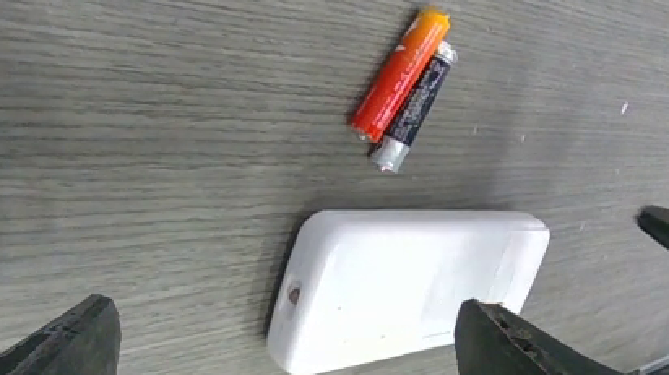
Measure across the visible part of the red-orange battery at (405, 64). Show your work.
Physical span ≈ 4.5 cm
Endpoints: (360, 138), (439, 9)
Span in pixels = √((439 - 360)² + (138 - 9)²) = 151 px
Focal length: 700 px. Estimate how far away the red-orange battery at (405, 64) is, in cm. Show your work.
Distance from the camera = focal length × physical span / span in pixels = 700 × 4.5 / 151 = 20.9 cm
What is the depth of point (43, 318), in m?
0.174
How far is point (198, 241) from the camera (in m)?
0.195
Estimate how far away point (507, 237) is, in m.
0.272
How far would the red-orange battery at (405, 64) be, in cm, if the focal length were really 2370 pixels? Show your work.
Distance from the camera = focal length × physical span / span in pixels = 2370 × 4.5 / 151 = 70.6 cm
